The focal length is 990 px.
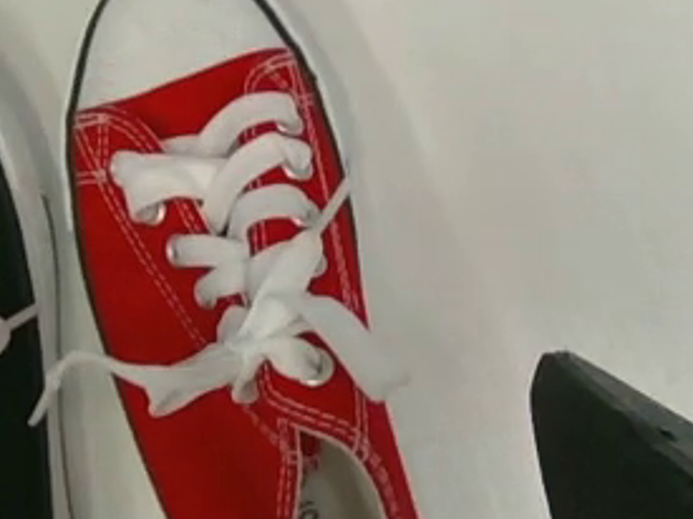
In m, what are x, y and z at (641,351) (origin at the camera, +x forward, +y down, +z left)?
(0.307, 0.028, -0.089)

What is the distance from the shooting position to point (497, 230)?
0.318 metres

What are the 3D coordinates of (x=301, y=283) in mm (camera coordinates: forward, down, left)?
(242, 6, 11)

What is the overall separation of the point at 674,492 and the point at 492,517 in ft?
0.674

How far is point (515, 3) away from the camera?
335 mm

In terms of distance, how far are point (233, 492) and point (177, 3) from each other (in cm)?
14.5

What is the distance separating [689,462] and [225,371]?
15.4 centimetres

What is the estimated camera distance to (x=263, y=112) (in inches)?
10.83

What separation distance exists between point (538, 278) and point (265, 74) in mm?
106

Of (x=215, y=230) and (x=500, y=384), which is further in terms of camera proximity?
(x=500, y=384)

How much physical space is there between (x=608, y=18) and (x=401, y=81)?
2.82 inches

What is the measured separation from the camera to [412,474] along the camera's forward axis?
0.989 ft

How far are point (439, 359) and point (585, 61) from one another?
0.360ft

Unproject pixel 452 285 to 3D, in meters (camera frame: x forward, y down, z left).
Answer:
(0.314, 0.008, -0.033)

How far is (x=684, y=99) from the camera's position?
0.324 m

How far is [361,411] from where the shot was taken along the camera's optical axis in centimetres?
23.6

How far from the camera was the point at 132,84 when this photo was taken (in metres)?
0.293

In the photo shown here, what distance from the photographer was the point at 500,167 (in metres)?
0.322

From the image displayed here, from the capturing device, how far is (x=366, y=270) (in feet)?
1.037
